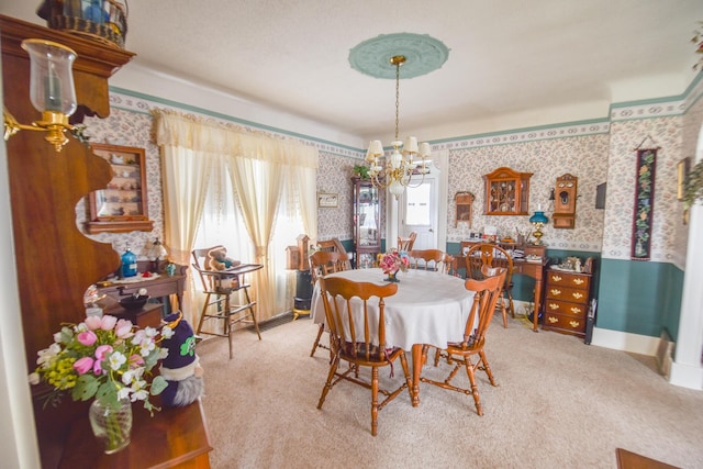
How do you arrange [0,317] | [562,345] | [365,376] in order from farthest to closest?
[562,345], [365,376], [0,317]

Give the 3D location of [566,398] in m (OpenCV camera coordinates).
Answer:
(1.64, 1.25, 2.36)

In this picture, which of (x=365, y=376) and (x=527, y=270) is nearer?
(x=365, y=376)

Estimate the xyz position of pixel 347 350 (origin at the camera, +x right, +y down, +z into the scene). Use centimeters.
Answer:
(-3, 80, 212)

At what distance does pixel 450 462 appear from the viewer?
176cm

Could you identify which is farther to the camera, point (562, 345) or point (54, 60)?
point (562, 345)

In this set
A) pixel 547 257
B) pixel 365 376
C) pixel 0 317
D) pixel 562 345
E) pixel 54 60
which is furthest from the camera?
pixel 547 257

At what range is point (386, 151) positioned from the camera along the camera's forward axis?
5.41 meters

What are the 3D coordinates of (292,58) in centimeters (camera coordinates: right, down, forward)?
(-50, -150, 264)

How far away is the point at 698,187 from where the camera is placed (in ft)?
6.37

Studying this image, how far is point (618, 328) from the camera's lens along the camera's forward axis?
3.28m

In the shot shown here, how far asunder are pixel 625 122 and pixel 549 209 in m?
1.24

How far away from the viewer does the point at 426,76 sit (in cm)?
297

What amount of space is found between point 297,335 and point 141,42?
307 centimetres

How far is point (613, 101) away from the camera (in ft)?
10.6

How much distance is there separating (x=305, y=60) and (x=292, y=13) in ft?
2.14

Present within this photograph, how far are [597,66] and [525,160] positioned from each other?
153 centimetres

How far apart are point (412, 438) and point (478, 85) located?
3.22 m

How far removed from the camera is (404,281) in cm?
268

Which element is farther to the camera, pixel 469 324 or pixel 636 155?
pixel 636 155

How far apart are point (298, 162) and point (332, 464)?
3452 mm

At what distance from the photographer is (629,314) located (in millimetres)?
3227

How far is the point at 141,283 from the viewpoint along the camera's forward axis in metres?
2.55
